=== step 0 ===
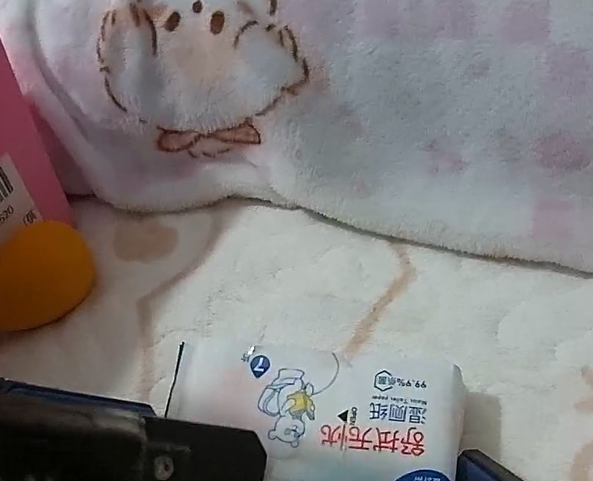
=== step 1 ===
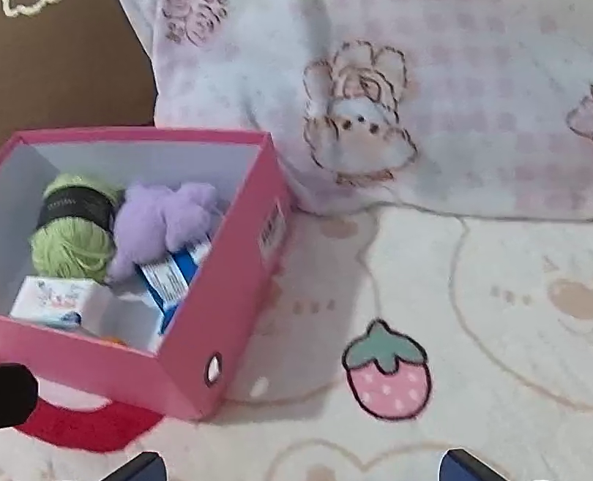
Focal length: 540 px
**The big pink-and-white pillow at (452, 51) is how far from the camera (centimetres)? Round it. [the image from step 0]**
Maybe 18 centimetres.

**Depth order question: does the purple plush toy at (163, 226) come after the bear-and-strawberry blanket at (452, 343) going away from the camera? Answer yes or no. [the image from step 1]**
Yes

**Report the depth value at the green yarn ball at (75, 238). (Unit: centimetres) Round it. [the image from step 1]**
Approximately 45 centimetres.

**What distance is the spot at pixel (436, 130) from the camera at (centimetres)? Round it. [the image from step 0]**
Close to 19 centimetres.

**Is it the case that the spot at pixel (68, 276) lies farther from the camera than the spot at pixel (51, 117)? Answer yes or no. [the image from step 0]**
No

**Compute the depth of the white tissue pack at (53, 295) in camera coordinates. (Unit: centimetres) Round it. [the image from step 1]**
42 centimetres.

